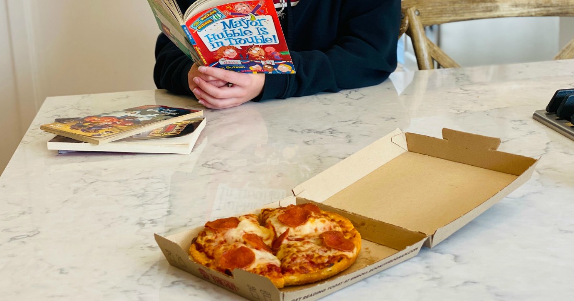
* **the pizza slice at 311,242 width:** 3.3 inches
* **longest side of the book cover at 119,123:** 8.0 inches
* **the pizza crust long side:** 5.5 inches
